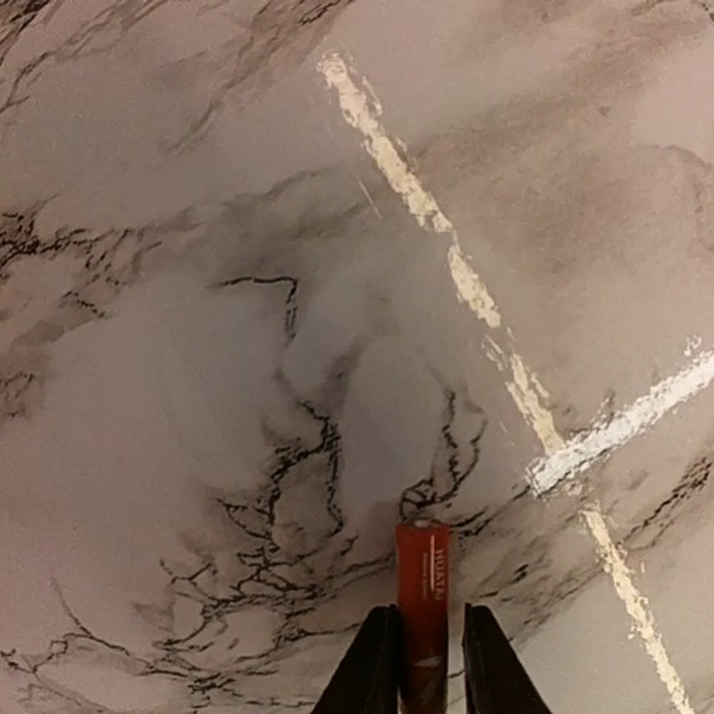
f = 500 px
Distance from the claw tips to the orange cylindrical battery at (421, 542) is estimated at 2cm.
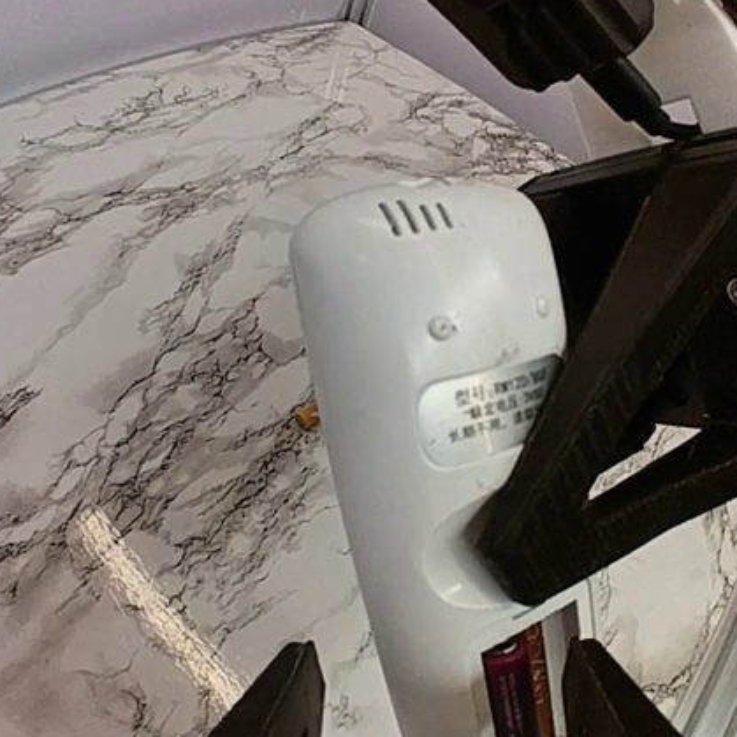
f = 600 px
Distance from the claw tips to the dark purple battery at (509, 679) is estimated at 1cm.
